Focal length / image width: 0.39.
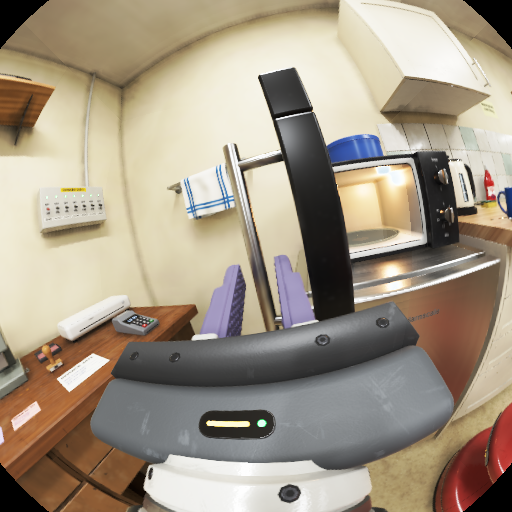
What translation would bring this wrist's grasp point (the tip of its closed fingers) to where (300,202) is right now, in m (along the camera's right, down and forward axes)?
(0.024, -0.044, -0.038)

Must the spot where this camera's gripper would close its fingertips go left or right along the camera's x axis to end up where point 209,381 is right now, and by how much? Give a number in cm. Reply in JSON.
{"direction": "left", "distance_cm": 1.6}

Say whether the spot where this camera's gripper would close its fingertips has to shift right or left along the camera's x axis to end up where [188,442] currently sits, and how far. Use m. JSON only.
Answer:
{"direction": "left", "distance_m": 0.019}

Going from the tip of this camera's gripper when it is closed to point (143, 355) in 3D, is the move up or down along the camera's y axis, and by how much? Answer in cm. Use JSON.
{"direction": "down", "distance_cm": 2.7}

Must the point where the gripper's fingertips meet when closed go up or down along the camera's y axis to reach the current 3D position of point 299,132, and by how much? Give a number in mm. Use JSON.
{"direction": "up", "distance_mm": 88}

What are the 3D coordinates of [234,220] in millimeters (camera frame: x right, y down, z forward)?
(-105, -174, 959)

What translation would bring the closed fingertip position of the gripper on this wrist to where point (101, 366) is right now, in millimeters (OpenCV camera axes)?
(-385, 262, 179)

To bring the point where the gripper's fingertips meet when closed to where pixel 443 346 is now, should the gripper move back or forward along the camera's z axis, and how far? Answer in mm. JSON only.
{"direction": "forward", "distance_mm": 126}

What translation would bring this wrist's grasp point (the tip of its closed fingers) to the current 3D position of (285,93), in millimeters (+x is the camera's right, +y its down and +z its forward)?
(17, -119, -53)

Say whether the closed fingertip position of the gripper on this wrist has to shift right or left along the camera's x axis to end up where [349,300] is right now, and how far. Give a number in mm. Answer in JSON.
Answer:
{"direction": "right", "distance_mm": 59}

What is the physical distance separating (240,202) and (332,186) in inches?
2.63

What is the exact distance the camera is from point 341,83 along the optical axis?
0.666 m

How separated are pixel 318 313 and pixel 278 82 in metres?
0.162

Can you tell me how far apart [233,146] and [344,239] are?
105mm

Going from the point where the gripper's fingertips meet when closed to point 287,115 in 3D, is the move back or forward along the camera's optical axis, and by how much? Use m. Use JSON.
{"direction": "back", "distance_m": 0.047}

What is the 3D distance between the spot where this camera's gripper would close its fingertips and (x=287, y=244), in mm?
786

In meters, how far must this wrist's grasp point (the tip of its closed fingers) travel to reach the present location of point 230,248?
0.855

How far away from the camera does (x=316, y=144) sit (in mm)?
104

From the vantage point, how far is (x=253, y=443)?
0.030m

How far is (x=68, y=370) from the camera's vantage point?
0.972 feet
